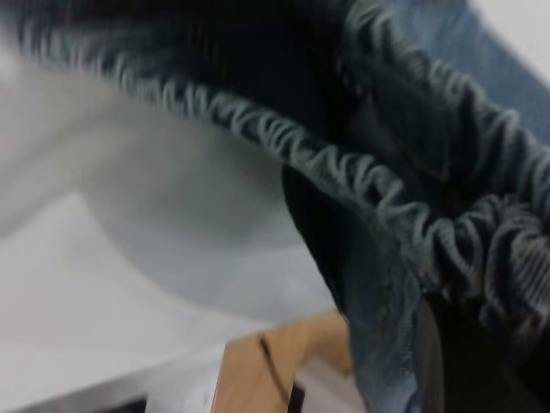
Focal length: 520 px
what is distance of the spot at pixel x=460, y=380 to the camera
(in centimeters) No need to be exact. Format: JSON
=> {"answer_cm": 9}
what is distance of the spot at pixel x=509, y=356 to the camera
(in centimeters) No need to be exact. Format: JSON
=> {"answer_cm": 10}
what is distance of the spot at pixel x=485, y=362 to the camera
(in centimeters) No need to be exact. Format: JSON
=> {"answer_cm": 9}
what is distance of the spot at pixel x=1, y=272 to the camera
(in centimeters) No need to be exact. Format: JSON
=> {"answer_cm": 23}
what is distance of the spot at pixel x=254, y=280 to the camera
(in centimeters) No need to be exact. Format: JSON
=> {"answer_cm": 33}
